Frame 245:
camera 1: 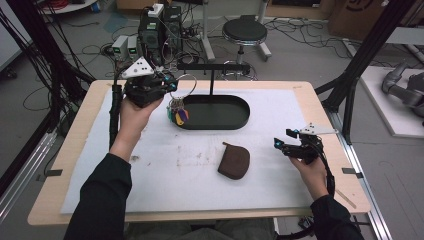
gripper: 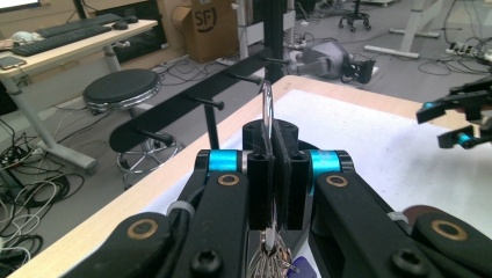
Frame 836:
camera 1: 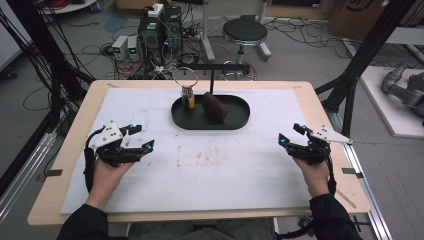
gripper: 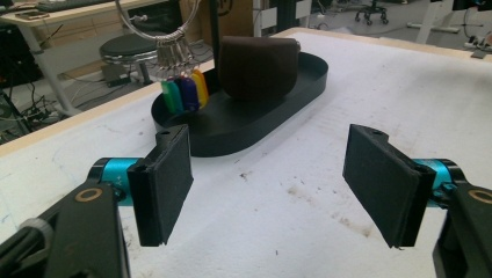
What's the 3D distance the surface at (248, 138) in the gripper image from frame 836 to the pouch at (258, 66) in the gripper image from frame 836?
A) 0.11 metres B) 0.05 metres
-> A) 0.11 metres
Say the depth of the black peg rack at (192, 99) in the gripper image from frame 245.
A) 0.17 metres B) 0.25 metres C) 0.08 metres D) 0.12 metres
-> B) 0.25 metres
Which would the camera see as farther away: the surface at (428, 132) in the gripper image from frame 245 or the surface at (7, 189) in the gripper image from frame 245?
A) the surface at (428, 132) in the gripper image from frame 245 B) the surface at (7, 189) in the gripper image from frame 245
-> B) the surface at (7, 189) in the gripper image from frame 245
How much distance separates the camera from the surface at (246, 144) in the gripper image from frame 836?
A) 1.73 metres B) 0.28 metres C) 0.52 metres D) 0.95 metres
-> B) 0.28 metres
